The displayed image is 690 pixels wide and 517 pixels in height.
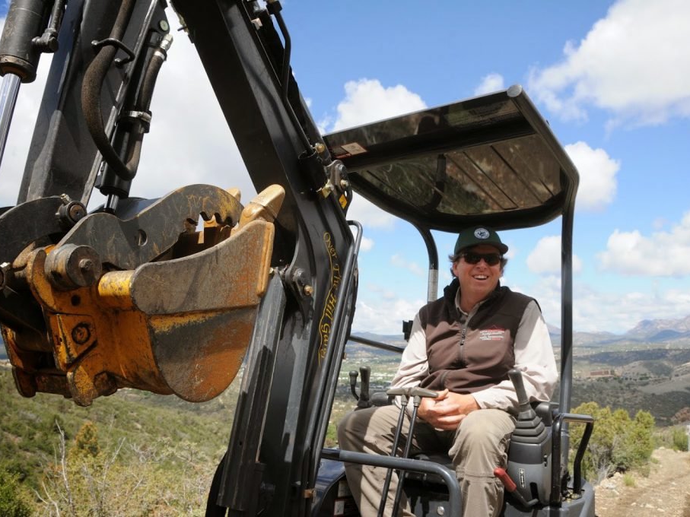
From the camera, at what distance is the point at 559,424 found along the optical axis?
10.0ft

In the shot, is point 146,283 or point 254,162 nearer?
point 146,283

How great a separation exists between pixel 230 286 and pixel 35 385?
0.69 meters

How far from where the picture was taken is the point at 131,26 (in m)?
2.18

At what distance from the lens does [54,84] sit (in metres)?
2.08

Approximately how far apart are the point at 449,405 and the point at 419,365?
58cm

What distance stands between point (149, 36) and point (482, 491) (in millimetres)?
2308

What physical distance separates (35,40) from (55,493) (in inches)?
688

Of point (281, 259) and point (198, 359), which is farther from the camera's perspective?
point (281, 259)

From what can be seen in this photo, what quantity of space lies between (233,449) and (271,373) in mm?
313

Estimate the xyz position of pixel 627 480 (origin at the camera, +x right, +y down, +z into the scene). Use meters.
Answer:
(10.43, 8.18, 22.94)

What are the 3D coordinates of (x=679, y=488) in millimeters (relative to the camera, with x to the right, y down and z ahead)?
(11593, 7972, 21586)

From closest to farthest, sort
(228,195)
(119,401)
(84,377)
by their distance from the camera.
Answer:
(84,377) → (228,195) → (119,401)

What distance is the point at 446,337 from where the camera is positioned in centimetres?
361

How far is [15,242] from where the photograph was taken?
1.79 meters

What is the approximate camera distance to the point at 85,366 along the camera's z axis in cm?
174

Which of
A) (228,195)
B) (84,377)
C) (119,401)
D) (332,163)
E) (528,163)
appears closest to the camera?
(84,377)

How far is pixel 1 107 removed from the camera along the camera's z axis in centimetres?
187

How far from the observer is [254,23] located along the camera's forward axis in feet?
8.07

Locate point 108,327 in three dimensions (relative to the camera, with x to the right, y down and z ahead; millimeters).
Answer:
(-700, 204, 1814)

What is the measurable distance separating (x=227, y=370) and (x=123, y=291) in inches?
19.0

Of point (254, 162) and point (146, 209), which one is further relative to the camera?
point (254, 162)

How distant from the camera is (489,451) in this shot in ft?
9.13
